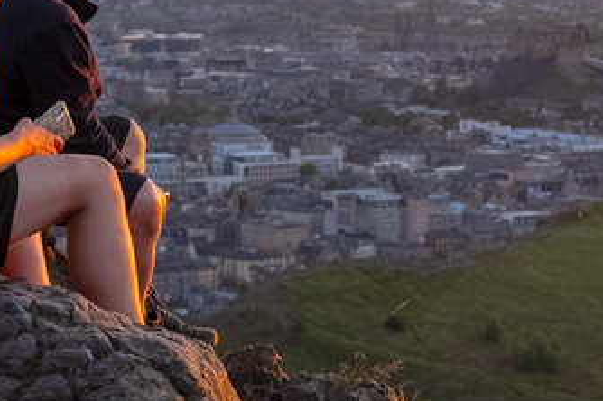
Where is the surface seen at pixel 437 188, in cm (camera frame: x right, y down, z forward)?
(545, -47, 6045)

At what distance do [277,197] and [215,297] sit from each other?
22.6 metres

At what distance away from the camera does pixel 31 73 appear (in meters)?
5.59

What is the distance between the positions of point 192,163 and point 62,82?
62.7 m

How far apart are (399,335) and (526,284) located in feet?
13.0

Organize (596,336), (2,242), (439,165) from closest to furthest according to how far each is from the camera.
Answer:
1. (2,242)
2. (596,336)
3. (439,165)

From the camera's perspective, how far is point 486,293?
72.9ft

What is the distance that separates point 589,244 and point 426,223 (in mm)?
26028

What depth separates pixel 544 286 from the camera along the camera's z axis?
23150 millimetres

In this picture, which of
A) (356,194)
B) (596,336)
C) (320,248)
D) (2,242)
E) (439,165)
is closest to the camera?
(2,242)

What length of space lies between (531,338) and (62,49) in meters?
15.7

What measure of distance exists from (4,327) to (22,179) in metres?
0.53

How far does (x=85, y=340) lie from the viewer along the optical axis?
175 inches

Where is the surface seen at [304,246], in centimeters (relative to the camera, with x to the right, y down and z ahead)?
(9, 144, 4777)

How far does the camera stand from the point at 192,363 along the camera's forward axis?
15.0ft

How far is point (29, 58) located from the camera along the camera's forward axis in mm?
5576

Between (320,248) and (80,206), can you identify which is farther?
(320,248)

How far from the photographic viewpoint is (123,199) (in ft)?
17.2

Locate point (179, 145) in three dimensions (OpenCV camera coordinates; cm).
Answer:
(-582, -264, 7297)

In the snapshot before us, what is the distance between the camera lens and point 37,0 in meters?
5.57

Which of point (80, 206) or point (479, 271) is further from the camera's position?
point (479, 271)

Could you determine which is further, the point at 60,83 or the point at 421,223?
the point at 421,223

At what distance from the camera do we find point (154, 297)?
6.51m
